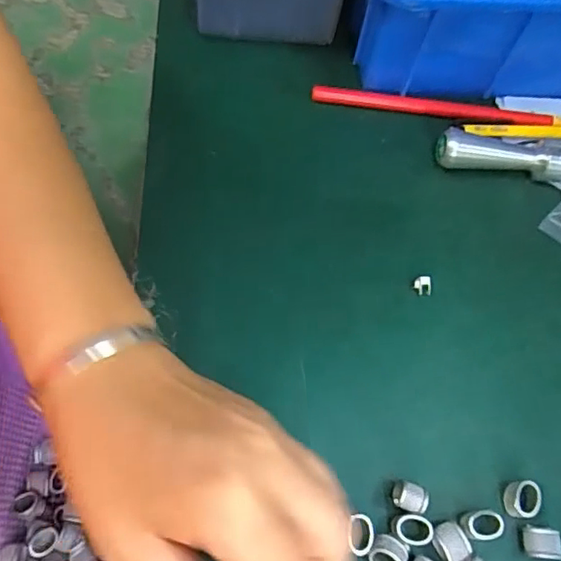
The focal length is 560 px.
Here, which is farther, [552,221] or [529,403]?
[552,221]

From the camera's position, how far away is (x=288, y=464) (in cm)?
19.8

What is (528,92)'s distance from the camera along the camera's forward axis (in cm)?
36.2

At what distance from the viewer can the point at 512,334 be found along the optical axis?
300 mm

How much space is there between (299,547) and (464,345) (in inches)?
5.86

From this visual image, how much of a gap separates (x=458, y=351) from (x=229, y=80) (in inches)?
8.30

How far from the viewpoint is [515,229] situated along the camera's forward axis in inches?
13.10

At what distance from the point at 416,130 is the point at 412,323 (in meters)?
0.129

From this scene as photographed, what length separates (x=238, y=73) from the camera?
0.351m

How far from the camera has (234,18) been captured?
1.150 ft

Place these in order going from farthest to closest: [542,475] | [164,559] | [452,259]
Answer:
[452,259] > [542,475] > [164,559]

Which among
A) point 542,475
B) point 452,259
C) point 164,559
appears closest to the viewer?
point 164,559

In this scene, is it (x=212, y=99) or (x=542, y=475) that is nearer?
(x=542, y=475)

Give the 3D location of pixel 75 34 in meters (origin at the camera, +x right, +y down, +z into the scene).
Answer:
(-0.508, -0.609, 1.377)

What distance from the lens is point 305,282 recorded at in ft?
1.005

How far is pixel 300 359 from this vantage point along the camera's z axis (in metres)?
0.287

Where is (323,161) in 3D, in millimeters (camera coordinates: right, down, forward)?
(26, -72, 339)

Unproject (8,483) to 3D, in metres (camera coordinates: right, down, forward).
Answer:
(-0.161, 0.120, 0.330)

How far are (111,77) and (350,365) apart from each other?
1218 mm

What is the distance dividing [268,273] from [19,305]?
0.132 m

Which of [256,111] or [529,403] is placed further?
[256,111]

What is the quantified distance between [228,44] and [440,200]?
0.561 ft

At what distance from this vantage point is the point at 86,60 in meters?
1.320
